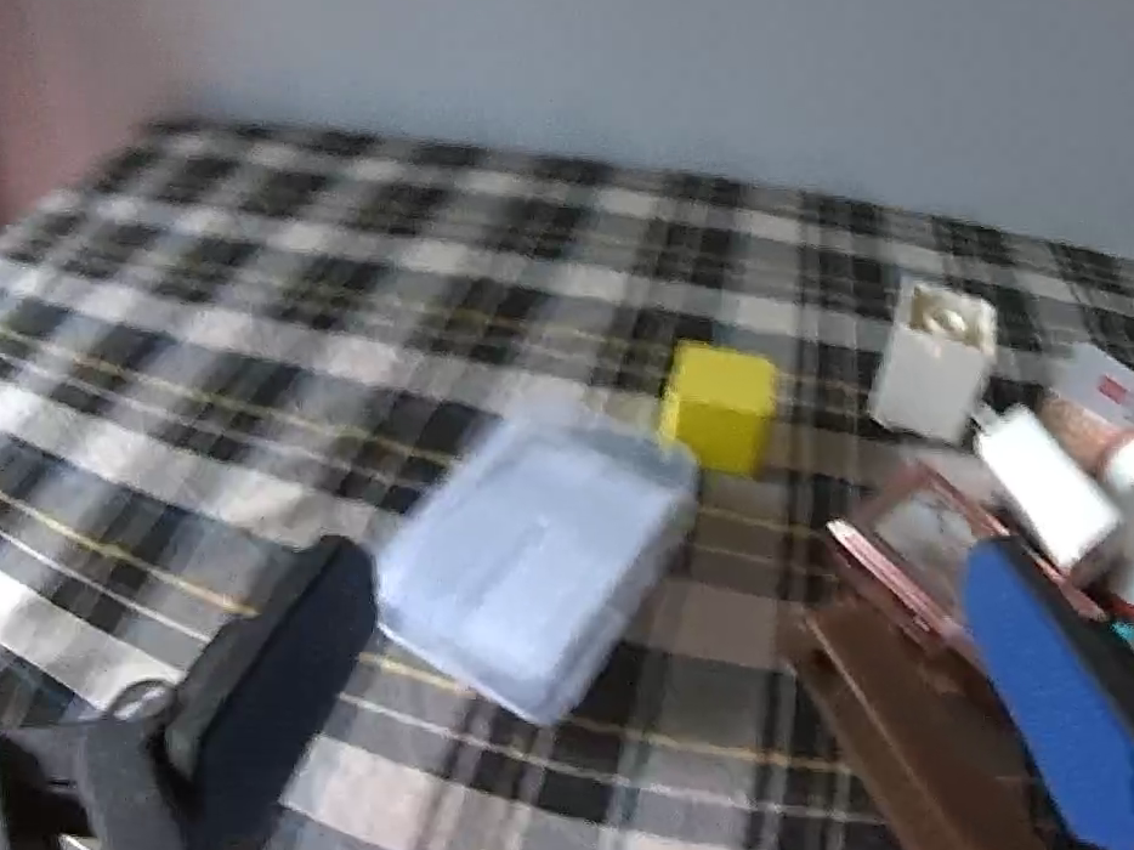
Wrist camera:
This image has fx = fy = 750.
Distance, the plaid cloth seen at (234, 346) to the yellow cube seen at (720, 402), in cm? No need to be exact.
18 cm
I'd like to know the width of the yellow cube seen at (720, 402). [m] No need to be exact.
0.03 m
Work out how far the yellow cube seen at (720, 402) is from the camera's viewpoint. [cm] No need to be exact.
21 cm
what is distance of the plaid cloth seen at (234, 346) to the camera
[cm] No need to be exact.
24 cm
